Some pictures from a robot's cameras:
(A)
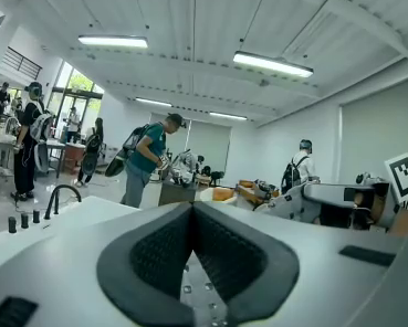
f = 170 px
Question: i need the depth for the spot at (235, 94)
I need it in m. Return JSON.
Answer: {"estimate_m": 4.15}

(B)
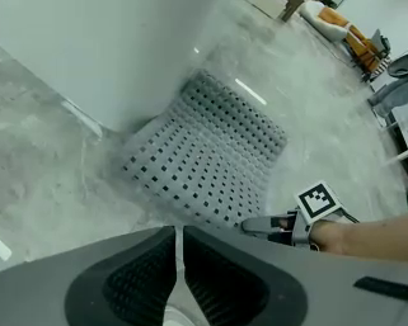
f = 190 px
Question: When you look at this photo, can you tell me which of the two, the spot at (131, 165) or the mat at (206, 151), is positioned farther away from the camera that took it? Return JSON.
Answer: {"estimate": "mat at (206, 151)"}

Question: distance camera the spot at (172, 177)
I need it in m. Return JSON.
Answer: {"estimate_m": 0.42}

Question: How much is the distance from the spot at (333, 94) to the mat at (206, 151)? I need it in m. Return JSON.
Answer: {"estimate_m": 1.37}

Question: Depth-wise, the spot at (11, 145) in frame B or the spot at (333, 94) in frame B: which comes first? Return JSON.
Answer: {"estimate": "spot at (11, 145) in frame B"}

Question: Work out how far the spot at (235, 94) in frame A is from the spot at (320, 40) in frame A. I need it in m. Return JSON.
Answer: {"estimate_m": 2.64}

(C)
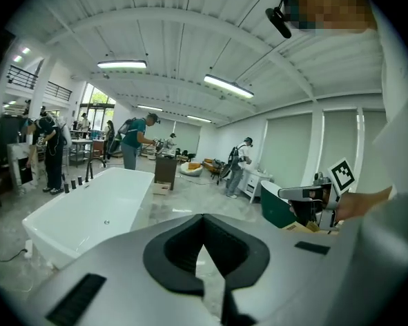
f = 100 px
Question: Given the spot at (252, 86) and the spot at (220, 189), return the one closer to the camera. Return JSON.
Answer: {"estimate": "spot at (252, 86)"}

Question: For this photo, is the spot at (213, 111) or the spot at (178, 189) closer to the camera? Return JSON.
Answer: {"estimate": "spot at (178, 189)"}

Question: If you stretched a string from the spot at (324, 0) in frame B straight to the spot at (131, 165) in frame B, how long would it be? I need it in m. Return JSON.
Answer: {"estimate_m": 6.73}

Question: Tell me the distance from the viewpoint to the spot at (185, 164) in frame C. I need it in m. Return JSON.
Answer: {"estimate_m": 4.51}

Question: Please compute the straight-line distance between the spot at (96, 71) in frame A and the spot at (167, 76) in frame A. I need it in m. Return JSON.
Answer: {"estimate_m": 2.02}

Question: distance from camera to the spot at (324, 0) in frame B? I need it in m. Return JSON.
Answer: {"estimate_m": 3.88}

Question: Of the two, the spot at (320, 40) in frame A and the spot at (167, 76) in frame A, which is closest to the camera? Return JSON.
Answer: {"estimate": "spot at (320, 40) in frame A"}

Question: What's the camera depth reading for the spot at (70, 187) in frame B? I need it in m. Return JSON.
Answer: {"estimate_m": 0.33}

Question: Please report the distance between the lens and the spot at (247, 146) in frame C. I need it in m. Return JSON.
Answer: {"estimate_m": 2.75}

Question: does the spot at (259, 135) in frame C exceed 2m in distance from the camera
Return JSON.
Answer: {"estimate": true}

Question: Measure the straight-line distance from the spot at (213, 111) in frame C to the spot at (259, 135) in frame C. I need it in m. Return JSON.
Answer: {"estimate_m": 2.44}

